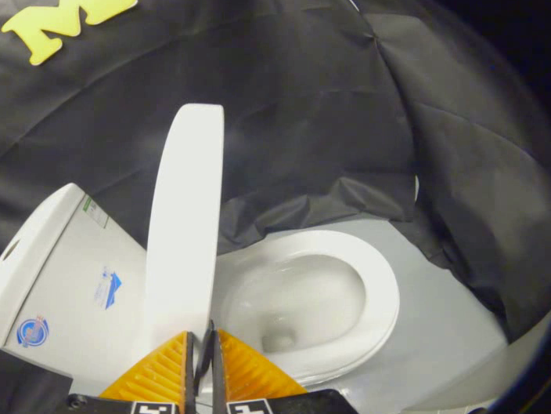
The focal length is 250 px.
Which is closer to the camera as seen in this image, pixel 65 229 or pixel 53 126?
pixel 65 229

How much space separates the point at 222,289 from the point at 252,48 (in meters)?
0.829

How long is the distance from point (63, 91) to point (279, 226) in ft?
3.671

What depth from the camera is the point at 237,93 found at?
796 mm

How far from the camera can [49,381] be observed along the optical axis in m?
0.549

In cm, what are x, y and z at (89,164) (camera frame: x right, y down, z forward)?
(-67.9, -21.2, 75.2)

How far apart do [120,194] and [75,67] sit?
634 mm

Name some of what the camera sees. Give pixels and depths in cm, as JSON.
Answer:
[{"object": "seat", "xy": [386, 300], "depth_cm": 38.1}]

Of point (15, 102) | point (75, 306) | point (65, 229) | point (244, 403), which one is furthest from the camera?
point (15, 102)

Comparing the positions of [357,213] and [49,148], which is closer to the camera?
[49,148]

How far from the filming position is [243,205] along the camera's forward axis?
111.4 cm

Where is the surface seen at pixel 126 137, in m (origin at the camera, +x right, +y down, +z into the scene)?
(-0.503, -0.302, 0.751)

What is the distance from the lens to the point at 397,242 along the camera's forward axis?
94.1 cm

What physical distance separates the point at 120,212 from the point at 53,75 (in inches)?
29.37

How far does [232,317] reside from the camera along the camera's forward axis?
46.5cm

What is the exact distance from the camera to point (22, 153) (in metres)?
0.574

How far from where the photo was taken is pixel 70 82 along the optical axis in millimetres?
516

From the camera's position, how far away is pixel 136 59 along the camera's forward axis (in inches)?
22.58
